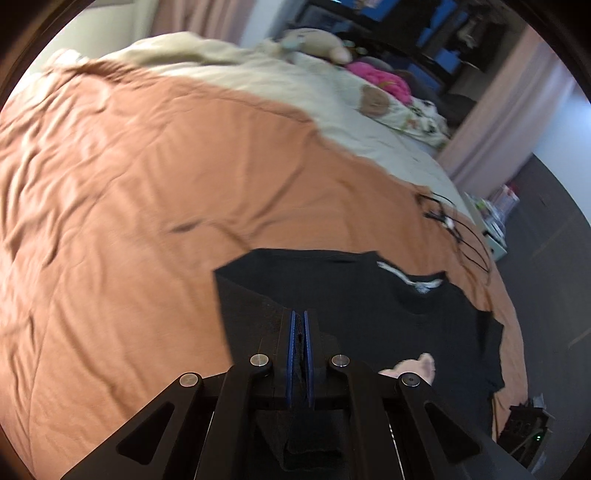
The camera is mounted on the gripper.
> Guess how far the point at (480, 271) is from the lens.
20.0 inches
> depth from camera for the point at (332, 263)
11.9 inches
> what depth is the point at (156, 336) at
7.2 inches
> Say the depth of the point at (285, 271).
10.6 inches
